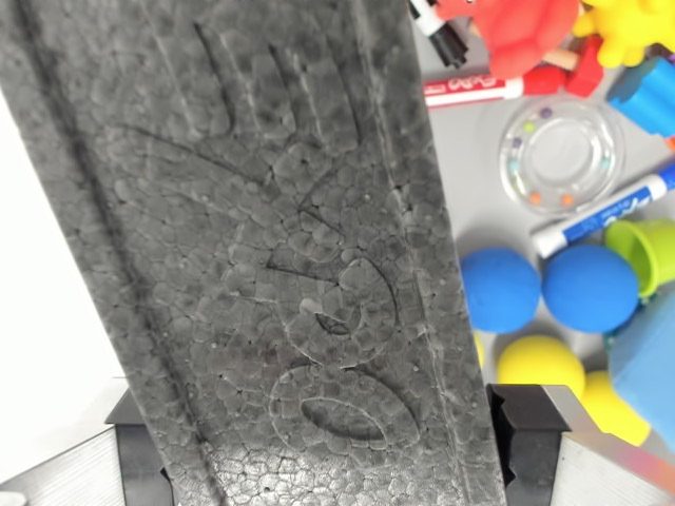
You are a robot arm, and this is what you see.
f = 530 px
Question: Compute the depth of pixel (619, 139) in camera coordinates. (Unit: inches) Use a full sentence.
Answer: Along the camera's viewing axis, pixel (619, 139) is 14.7 in out.

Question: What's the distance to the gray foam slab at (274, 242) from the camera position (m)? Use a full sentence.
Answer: Relative to the camera, the gray foam slab at (274, 242) sits at a depth of 0.072 m.

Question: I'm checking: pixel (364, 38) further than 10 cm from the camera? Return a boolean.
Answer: false

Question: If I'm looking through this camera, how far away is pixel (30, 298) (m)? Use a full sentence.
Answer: Along the camera's viewing axis, pixel (30, 298) is 0.421 m out.

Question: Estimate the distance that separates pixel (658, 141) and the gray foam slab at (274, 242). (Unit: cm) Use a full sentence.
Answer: The straight-line distance between pixel (658, 141) and the gray foam slab at (274, 242) is 39.2 cm.

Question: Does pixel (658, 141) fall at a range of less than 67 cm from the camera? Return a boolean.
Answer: true

